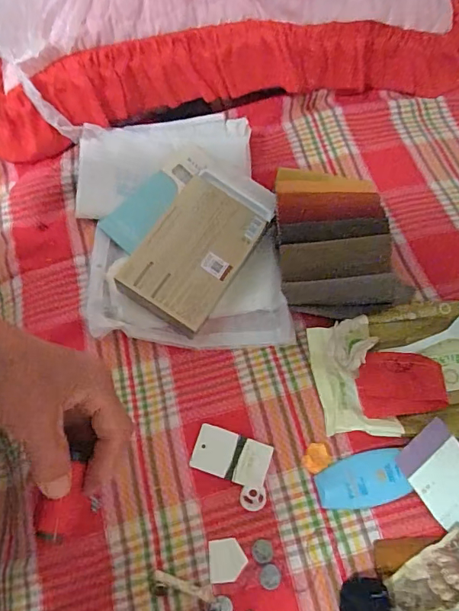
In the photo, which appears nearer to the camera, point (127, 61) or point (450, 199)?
point (127, 61)

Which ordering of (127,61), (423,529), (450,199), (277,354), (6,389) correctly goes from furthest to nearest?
(450,199)
(127,61)
(277,354)
(423,529)
(6,389)

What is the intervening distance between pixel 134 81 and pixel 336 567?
1.846ft

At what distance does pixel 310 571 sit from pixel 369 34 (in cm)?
64.3

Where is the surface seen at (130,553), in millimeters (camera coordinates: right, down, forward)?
(-87, 219, 402)

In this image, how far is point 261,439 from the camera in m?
0.436

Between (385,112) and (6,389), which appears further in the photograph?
(385,112)

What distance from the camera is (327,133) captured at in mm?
627

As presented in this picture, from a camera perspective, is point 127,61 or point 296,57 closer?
point 127,61

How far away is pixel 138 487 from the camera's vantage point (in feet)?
1.371

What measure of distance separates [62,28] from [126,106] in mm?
104

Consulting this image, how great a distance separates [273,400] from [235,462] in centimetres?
7.1

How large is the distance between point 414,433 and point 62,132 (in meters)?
0.513

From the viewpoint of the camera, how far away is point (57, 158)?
0.571 meters

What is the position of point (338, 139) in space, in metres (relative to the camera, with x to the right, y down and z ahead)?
(0.149, -0.226, 0.619)

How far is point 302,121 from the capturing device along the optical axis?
0.644 meters

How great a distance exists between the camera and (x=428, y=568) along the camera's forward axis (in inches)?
15.15

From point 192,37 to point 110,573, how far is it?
578 millimetres

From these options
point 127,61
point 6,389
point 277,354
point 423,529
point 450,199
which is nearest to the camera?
point 6,389

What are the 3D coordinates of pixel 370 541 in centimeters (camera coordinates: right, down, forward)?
(12.3, 20.7, 39.8)

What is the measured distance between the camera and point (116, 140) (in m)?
0.571

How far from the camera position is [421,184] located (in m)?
0.596

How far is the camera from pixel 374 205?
508mm
